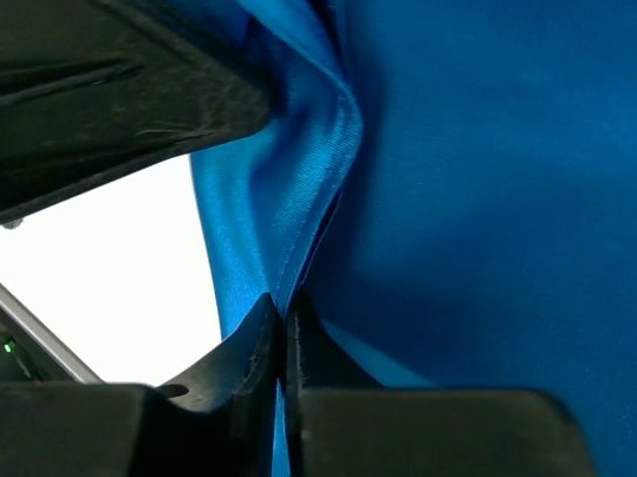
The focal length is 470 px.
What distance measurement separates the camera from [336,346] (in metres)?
0.097

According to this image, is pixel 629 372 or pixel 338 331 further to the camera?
pixel 338 331

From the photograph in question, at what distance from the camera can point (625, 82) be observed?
0.076 m

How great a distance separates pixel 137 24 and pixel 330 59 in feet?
0.133

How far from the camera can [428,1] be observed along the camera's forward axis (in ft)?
0.285

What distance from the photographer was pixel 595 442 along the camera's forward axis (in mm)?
116

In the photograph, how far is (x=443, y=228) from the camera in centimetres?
10.7

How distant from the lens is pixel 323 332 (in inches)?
4.20

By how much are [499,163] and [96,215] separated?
192mm

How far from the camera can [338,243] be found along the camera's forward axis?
125 mm

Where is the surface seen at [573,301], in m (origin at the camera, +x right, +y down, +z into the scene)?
(0.052, 0.013, 0.097)

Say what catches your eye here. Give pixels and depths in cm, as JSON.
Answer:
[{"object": "napkin", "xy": [489, 191], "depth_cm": 9.7}]

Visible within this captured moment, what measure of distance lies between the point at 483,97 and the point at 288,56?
1.84 inches

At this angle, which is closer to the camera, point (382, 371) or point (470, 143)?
point (470, 143)

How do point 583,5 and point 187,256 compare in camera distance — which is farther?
point 187,256

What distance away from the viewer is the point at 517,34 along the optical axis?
0.082 m

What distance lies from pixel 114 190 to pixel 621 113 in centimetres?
18.5

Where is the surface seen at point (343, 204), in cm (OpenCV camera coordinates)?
(0.6, -0.9, 11.9)
